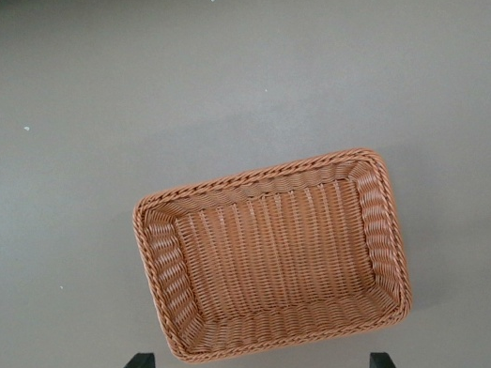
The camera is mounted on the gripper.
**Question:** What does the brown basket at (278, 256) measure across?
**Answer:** 23.7 centimetres.

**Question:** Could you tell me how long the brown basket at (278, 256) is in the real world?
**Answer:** 33.9 centimetres.

